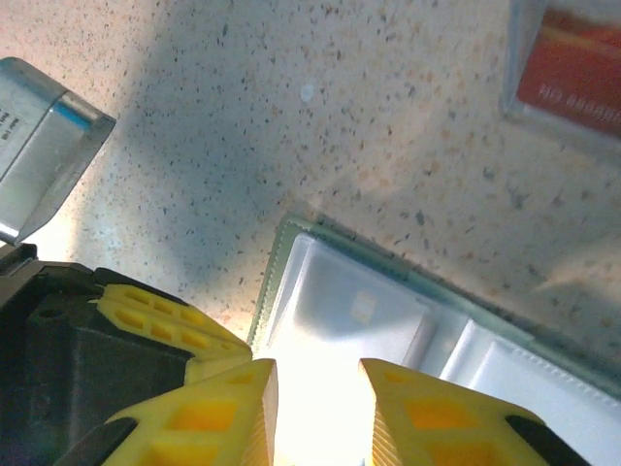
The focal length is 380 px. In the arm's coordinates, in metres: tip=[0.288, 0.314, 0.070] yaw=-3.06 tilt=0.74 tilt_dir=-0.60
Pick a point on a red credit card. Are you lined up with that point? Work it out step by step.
Red credit card: at (572, 68)
Spot straight below the gripper: (397, 332)
Error right in the image ≈ 0.051 m
Error up in the image ≈ 0.075 m
Image right, in the arm's axes = (cos(yaw), sin(yaw)) = (cos(-3.06), sin(-3.06)) = (-0.997, -0.082)
Image up, in the arm's axes = (-sin(yaw), cos(yaw)) = (0.082, -0.997)
Move = error right × image right + error up × image up = 0.051 × (-0.997, -0.082) + 0.075 × (0.082, -0.997) = (-0.045, -0.079) m
New position = tip + move = (0.288, 0.314) + (-0.045, -0.079) = (0.243, 0.235) m
Length of the move = √((-0.045)² + (-0.079)²) = 0.091 m
Lined up (within 0.02 m)? 0.091 ≥ 0.02, so no
